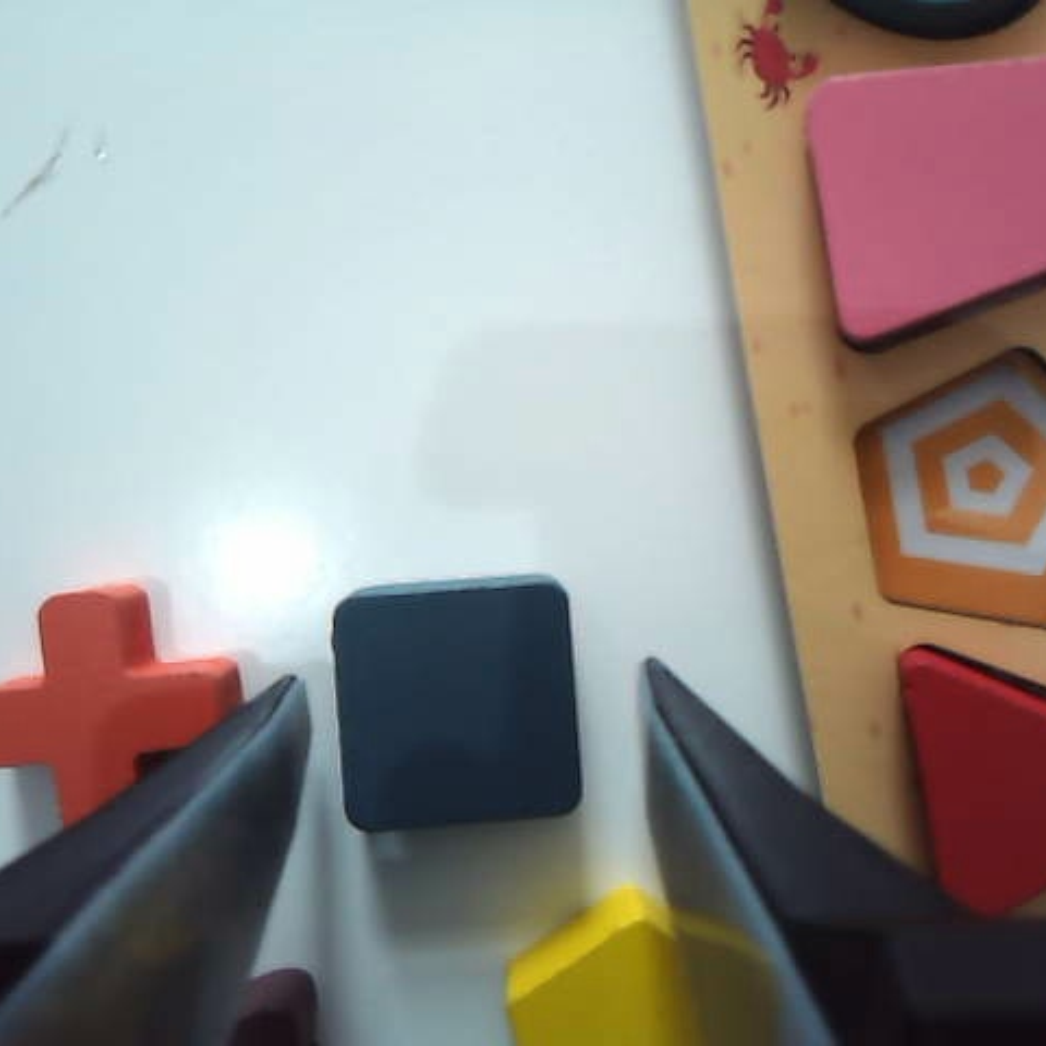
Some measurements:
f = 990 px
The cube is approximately 0.032 metres in width.
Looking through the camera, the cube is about 0.134 metres away.
